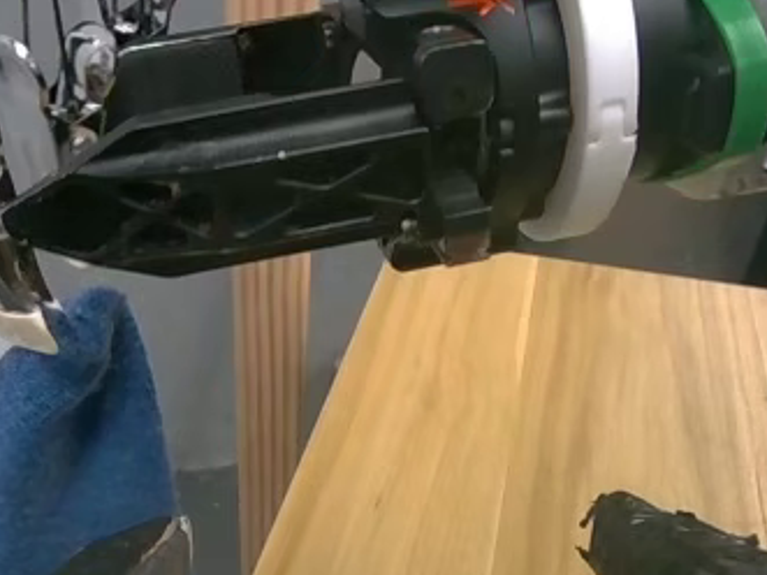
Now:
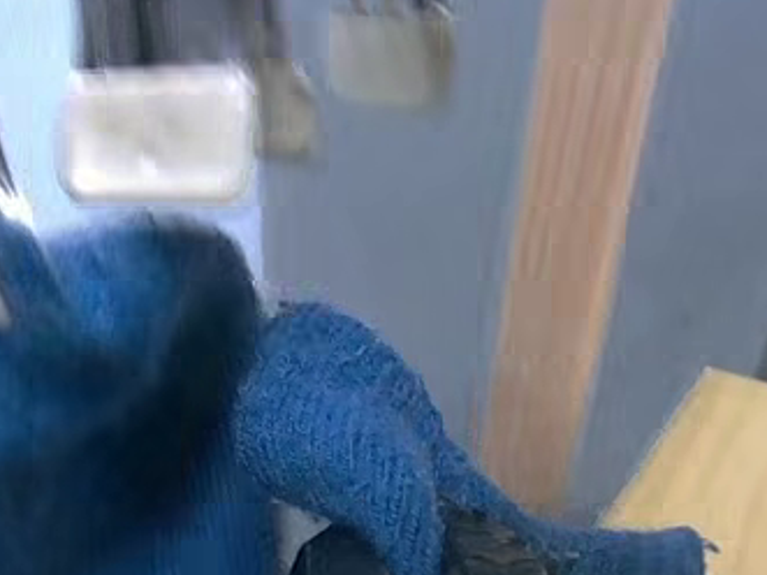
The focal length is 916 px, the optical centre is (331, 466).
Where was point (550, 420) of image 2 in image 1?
[285, 301]
